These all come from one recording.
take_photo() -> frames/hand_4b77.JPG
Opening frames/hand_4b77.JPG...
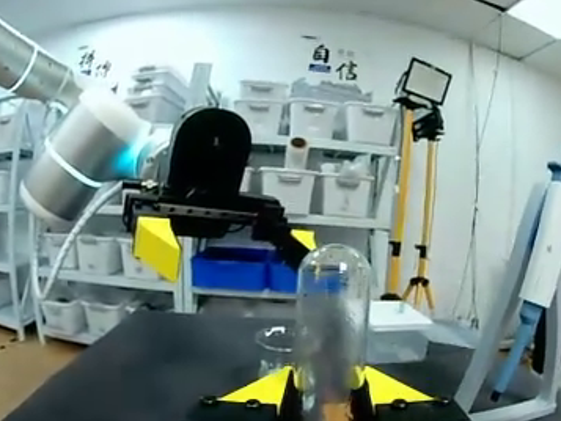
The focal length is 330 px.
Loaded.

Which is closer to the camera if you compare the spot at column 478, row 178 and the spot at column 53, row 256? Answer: The spot at column 53, row 256.
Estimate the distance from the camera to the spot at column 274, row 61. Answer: Approximately 2.34 meters.
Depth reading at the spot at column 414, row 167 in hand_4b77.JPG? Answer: Approximately 2.23 meters.
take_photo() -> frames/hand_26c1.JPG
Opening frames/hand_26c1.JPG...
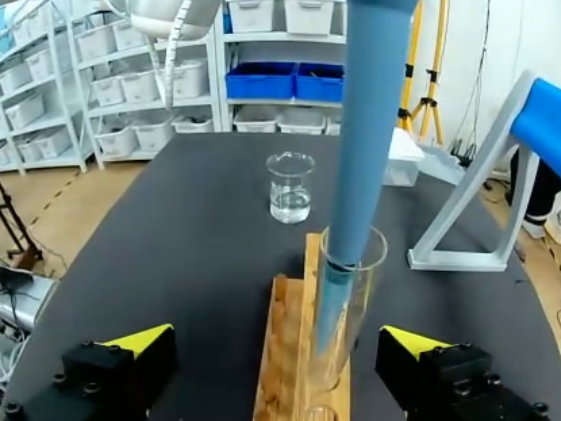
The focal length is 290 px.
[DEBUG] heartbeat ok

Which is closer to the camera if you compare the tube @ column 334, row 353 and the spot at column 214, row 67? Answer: The tube @ column 334, row 353.
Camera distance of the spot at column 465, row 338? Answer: Approximately 0.25 meters.
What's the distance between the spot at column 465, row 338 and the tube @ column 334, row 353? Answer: Approximately 0.24 meters.
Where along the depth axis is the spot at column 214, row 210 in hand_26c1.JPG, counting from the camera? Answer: Approximately 0.43 meters.
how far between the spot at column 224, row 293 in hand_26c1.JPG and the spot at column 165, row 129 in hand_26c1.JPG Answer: Approximately 1.94 meters.
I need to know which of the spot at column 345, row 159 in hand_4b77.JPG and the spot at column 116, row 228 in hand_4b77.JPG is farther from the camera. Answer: The spot at column 116, row 228 in hand_4b77.JPG.
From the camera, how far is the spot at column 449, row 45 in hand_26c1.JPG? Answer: Approximately 1.68 meters.
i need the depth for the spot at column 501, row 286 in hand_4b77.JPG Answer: Approximately 0.25 meters.
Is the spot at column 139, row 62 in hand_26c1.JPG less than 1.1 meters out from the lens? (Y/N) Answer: N.
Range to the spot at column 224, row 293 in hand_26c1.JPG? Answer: Approximately 0.31 meters.
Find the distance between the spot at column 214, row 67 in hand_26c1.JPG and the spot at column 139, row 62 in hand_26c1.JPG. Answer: Approximately 0.98 meters.
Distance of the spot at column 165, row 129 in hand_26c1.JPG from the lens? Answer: Approximately 1.94 meters.
